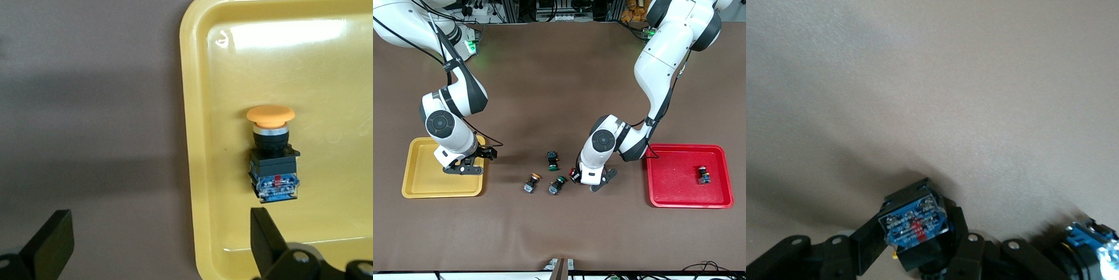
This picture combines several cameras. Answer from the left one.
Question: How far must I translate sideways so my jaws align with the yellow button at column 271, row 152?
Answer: Best guess: 0.087 m right.

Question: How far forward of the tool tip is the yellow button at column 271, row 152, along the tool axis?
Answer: 0.090 m.

